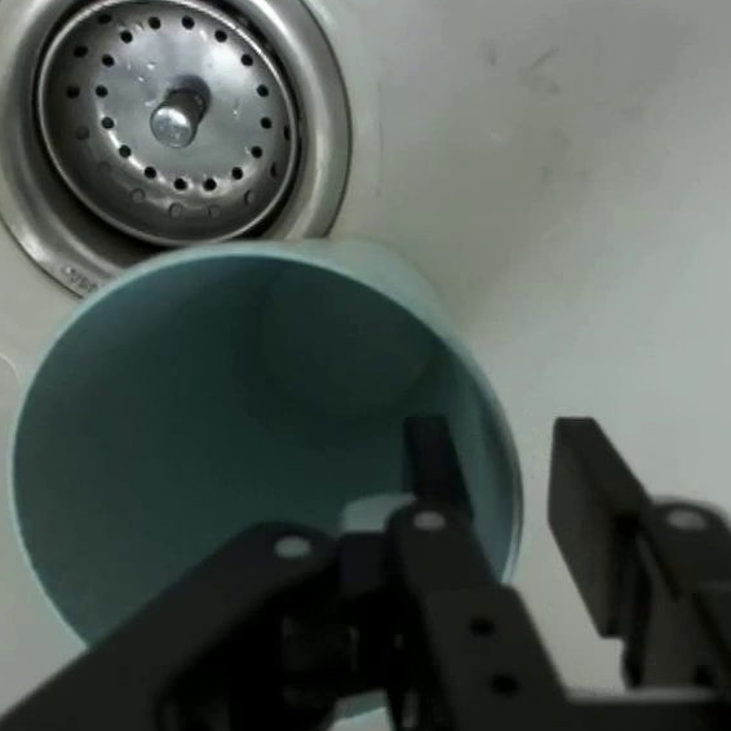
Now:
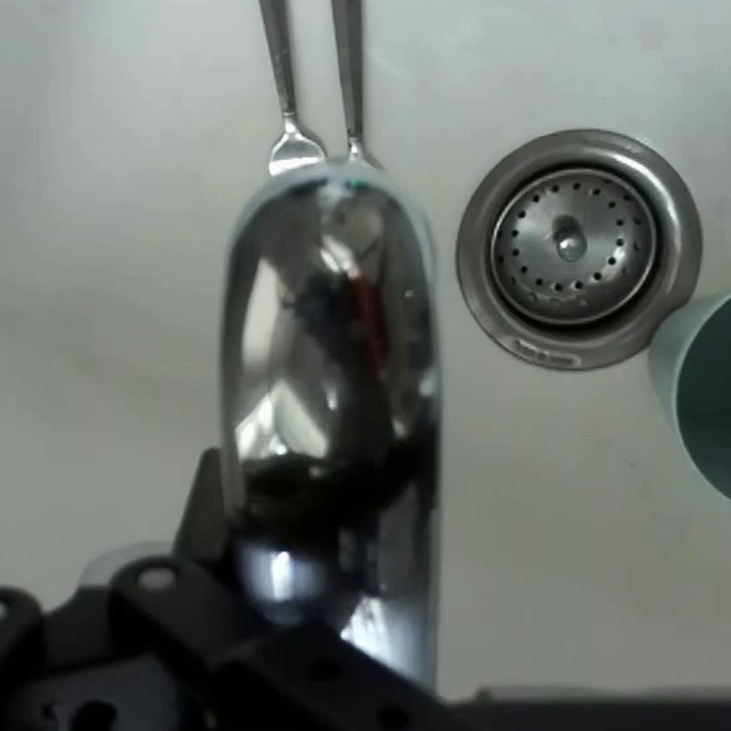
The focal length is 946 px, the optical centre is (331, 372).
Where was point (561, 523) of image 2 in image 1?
hidden
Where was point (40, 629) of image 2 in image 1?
on the gripper
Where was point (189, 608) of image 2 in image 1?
on the gripper
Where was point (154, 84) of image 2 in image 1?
out of view
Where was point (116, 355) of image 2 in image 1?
out of view
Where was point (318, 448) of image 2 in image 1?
moved
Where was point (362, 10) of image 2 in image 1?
out of view
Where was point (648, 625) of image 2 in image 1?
hidden
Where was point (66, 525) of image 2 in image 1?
out of view
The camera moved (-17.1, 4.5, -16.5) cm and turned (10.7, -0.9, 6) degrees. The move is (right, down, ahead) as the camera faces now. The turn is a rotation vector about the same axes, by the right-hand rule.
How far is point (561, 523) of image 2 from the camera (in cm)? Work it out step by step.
Match in image 1: hidden, so can't triangulate
Estimated depth ≈ 48.1 cm
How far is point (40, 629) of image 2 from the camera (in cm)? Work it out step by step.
Match in image 1: it moves with the camera, so can't triangulate
Estimated depth ≈ 10.7 cm
